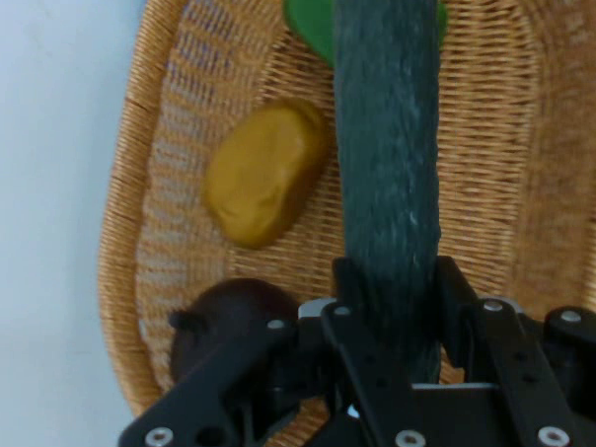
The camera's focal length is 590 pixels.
### Estimate how far the spot at (317,274) lies from the yellow-brown potato at (265,175) in the physical scene. Report lengths in millimetres.
Just about 61 mm.

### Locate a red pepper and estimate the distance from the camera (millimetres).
I can't find the red pepper in this picture.

### Do you have the cucumber in sight?
yes

### Give an estimate of the distance between the spot at (445,413) and the spot at (561,351). Report lengths in millimetres.
They're about 49 mm apart.

### Calculate the distance from the spot at (93,135) to the spot at (493,357). Report lengths in millimetres.
338 mm or so.

